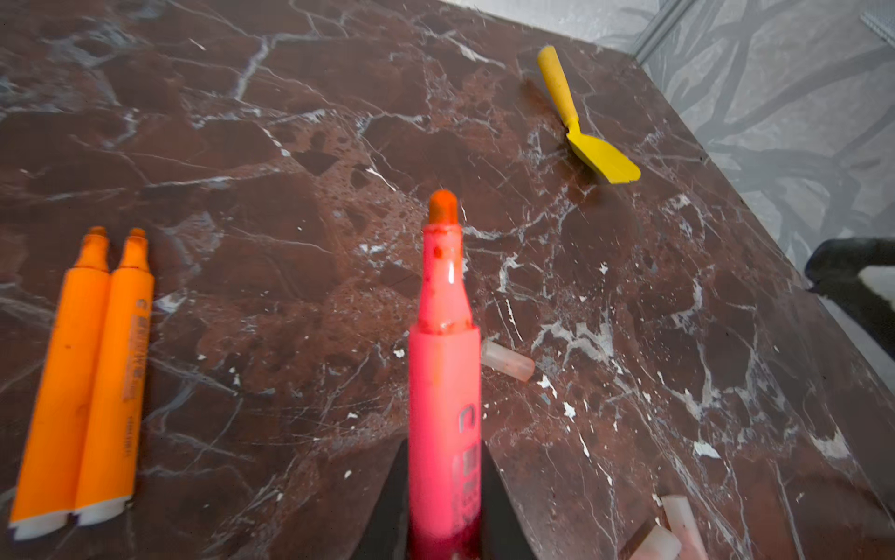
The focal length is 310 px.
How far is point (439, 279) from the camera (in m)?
0.060
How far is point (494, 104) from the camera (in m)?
0.360
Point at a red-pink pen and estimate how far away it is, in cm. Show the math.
Location: (445, 341)
Edge pixels: (409, 374), (480, 375)
Size in the image = √((480 − 409)² + (375 − 374)²) = 71 px
True size ≈ 1.4 cm
Depth = focal length × true size ÷ size in the image = 310 × 1.4 ÷ 71 = 6.1 cm
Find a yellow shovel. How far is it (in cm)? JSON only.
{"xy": [620, 171], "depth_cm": 35.7}
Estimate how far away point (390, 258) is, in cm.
22.3
